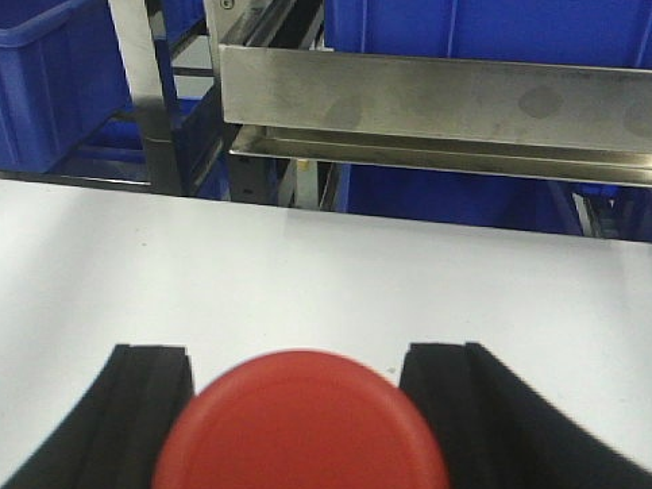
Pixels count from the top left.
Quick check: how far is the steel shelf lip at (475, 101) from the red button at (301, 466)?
approximately 48.1 cm

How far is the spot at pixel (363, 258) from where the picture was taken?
approximately 60.8 cm

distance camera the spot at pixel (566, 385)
approximately 52.1 cm

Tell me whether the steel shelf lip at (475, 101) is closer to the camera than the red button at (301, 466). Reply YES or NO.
NO

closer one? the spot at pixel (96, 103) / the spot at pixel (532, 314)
the spot at pixel (532, 314)

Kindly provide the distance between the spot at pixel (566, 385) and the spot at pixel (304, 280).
approximately 22.4 cm

